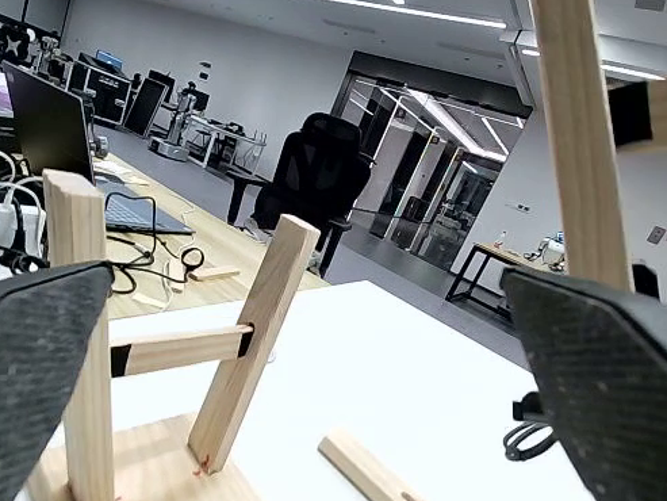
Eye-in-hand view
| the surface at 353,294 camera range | 1.060 m |
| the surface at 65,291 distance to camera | 0.072 m |
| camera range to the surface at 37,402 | 0.063 m |
